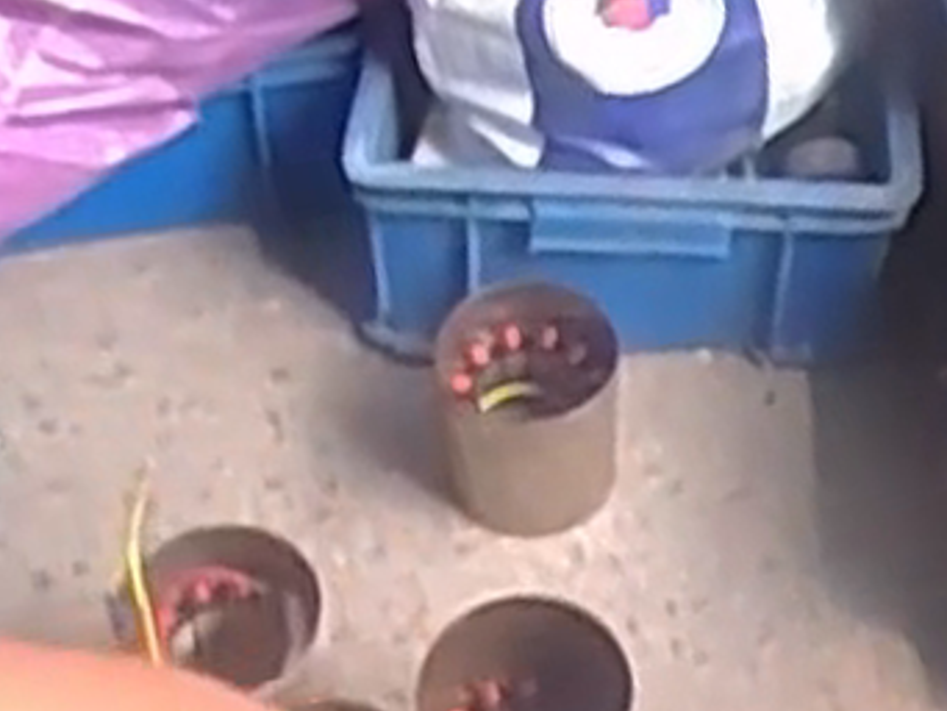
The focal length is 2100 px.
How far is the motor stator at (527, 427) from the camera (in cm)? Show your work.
Endpoints: (526, 283), (526, 539)
Physical span: about 13.5 cm
Span in pixels = 539 - 283 = 256 px
Depth = focal length * physical span / span in pixels = 2100 * 13.5 / 256 = 110.7 cm
